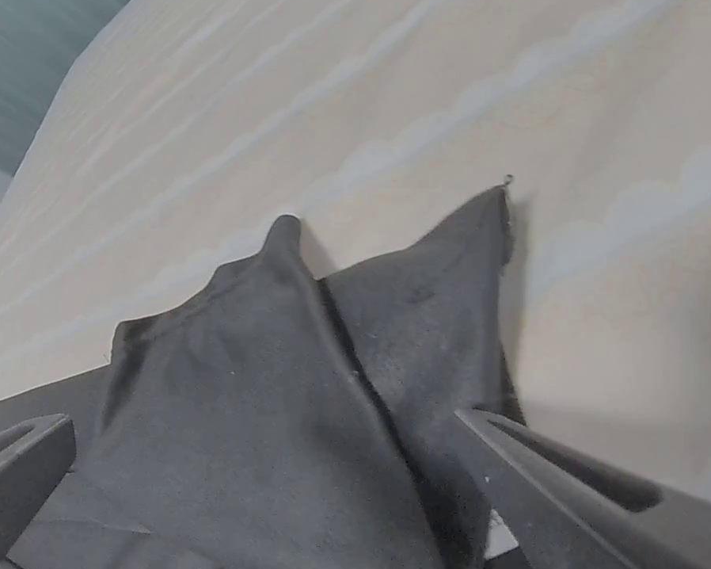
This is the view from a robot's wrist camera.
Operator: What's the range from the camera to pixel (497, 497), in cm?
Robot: approx. 8.5 cm
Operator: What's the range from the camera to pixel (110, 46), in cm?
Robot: approx. 72.2 cm
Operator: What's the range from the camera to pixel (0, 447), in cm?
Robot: approx. 6.0 cm
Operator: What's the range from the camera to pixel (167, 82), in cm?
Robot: approx. 37.1 cm
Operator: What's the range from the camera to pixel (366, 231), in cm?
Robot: approx. 17.1 cm
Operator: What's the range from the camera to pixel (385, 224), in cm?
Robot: approx. 16.7 cm
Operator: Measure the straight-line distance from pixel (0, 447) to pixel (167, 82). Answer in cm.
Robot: approx. 41.9 cm
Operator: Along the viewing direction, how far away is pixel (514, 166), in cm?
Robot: approx. 14.6 cm
